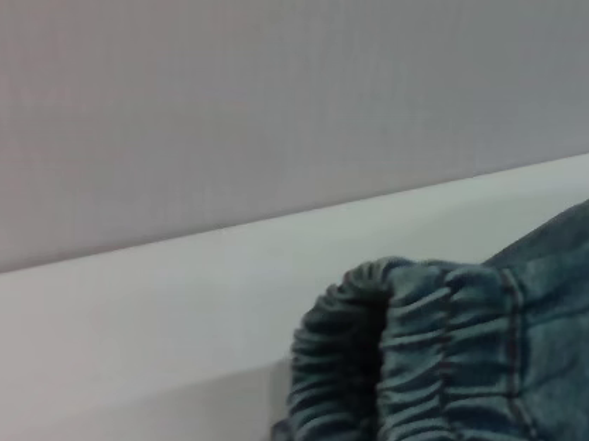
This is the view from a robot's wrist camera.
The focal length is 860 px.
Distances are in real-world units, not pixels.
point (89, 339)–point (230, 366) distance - 5 cm.
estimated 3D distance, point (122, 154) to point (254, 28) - 6 cm.
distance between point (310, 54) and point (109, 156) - 7 cm.
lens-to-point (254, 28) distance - 28 cm.
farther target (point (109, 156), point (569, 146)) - Point (569, 146).
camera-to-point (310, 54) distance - 29 cm.
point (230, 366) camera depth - 28 cm.
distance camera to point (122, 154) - 29 cm.
